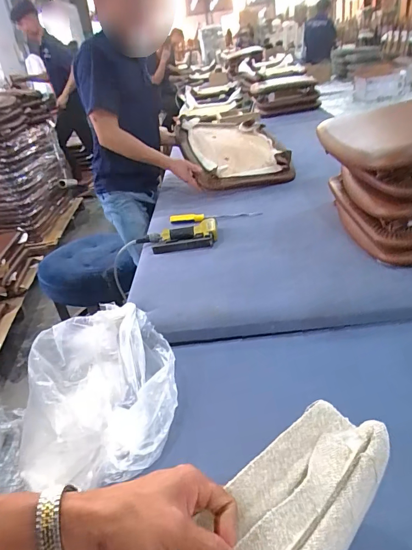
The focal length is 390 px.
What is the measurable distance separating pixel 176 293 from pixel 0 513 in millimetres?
690

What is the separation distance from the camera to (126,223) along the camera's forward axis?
147.5 cm

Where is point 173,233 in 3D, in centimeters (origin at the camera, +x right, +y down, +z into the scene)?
(-10.2, -13.1, 122.4)

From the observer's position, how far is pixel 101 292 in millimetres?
1550

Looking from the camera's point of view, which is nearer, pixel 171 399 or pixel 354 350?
pixel 171 399

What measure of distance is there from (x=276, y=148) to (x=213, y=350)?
99.5 centimetres

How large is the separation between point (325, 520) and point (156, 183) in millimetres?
1391

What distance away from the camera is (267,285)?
927 mm

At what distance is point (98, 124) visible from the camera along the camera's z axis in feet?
4.488

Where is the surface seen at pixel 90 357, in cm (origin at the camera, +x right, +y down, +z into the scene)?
(-36.0, 25.7, 120.4)

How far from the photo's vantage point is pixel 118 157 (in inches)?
57.44

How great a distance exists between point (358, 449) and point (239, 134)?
4.495 ft

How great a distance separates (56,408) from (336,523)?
2.573ft

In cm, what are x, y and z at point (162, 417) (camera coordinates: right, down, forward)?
(-7.5, 24.6, 66.9)

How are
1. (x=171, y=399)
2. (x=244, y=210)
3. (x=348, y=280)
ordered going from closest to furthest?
(x=171, y=399) → (x=348, y=280) → (x=244, y=210)

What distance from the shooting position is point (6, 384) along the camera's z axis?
190.1 cm

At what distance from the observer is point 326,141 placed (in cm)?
107.9

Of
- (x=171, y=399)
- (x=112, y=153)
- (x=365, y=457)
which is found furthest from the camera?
(x=112, y=153)

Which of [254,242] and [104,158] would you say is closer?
[254,242]

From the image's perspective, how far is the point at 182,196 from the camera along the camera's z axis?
148.5cm

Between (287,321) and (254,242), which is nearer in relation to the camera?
(287,321)

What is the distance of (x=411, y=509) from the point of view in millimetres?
544

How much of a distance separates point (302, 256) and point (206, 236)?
0.295 metres
